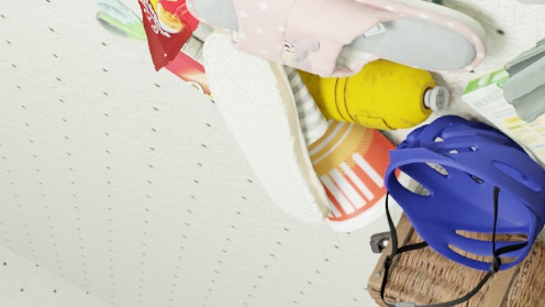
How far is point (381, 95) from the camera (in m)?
1.004
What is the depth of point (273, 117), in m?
1.038
